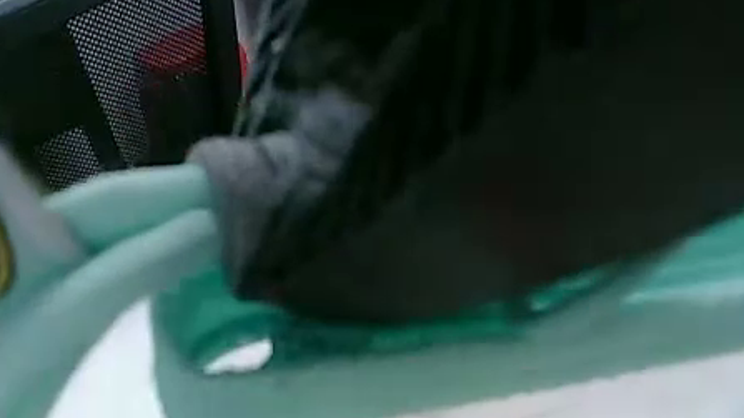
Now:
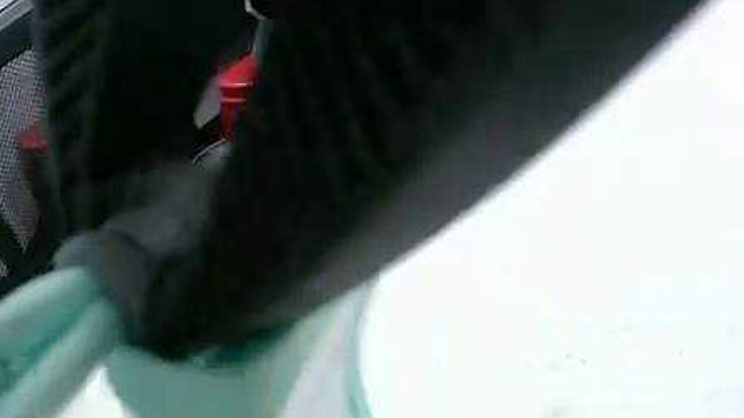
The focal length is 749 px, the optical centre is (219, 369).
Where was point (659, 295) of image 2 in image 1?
out of view
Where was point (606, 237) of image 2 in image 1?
out of view
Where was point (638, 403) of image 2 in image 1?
out of view
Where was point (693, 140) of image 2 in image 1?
out of view
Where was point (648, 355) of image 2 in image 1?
out of view
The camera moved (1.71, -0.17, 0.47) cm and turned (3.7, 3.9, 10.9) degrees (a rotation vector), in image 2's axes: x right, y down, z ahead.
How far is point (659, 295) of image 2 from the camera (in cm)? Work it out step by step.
Same point in image 1: out of view, so can't triangulate
Depth by eye ≈ 34.4 cm
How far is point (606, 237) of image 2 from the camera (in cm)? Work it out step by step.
Same point in image 1: out of view, so can't triangulate
Depth by eye ≈ 38.6 cm
